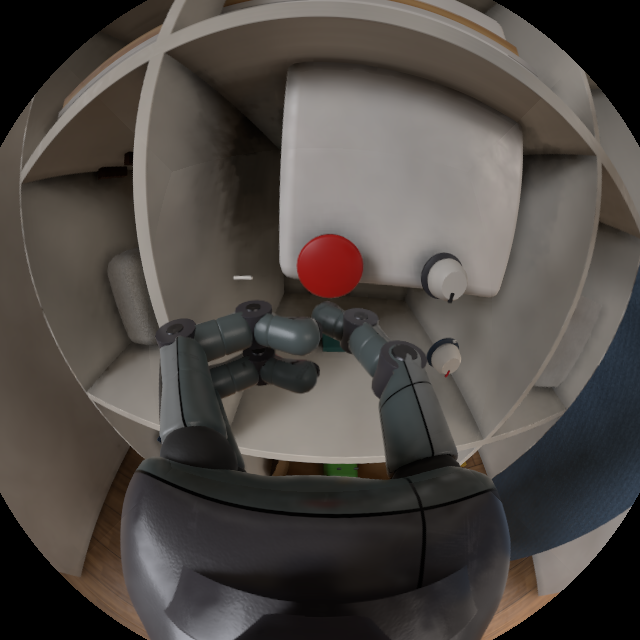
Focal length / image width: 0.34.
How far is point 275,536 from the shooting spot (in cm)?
1.8

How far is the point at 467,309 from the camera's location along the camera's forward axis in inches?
17.25

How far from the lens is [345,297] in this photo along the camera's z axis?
2.810ft

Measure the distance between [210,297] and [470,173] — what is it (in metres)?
0.367

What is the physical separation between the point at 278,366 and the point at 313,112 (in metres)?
0.237

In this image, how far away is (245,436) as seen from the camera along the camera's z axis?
333 mm

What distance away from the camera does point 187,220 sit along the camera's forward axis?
19.5 cm

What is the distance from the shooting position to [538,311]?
22.5 centimetres

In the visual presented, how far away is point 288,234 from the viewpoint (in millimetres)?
222

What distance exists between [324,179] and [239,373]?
19.7 cm

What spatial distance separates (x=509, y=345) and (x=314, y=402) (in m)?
0.395

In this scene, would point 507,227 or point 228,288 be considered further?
point 228,288

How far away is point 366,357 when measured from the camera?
0.302 feet

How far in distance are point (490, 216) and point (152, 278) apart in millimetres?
380

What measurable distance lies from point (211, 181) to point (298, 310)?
546 mm

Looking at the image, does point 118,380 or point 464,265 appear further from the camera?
point 118,380

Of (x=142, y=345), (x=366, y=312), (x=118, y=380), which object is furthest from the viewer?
(x=142, y=345)

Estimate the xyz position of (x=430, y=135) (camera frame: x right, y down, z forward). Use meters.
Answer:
(0.118, -0.197, 0.153)

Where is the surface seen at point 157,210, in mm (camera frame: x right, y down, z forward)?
(-148, -100, 143)

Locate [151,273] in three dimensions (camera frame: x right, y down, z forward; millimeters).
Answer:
(-159, -44, 161)

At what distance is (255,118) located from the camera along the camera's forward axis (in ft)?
0.887

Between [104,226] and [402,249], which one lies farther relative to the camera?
[104,226]

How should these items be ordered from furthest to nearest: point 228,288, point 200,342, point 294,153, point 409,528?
point 228,288
point 294,153
point 200,342
point 409,528
